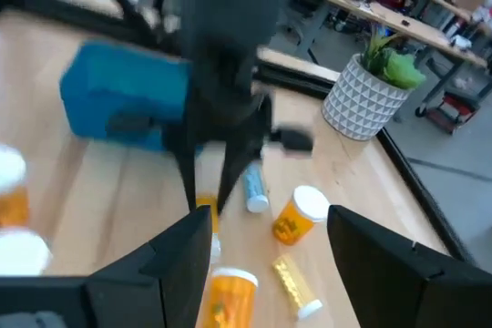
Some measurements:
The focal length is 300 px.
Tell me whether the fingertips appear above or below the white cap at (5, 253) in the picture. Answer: In the picture, the fingertips are above the white cap at (5, 253).
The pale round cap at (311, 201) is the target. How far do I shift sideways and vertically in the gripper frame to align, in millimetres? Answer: You'd move 66 mm to the right and 96 mm down.
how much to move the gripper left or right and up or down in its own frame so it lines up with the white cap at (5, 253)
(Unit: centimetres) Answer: Aligning the claw with the white cap at (5, 253) in gripper coordinates takes 16.2 cm to the left and 6.4 cm down.
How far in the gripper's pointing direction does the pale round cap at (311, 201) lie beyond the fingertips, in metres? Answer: Roughly 0.196 m ahead of the tips.
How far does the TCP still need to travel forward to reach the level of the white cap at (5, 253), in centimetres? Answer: 6.1 cm from the fingertips.
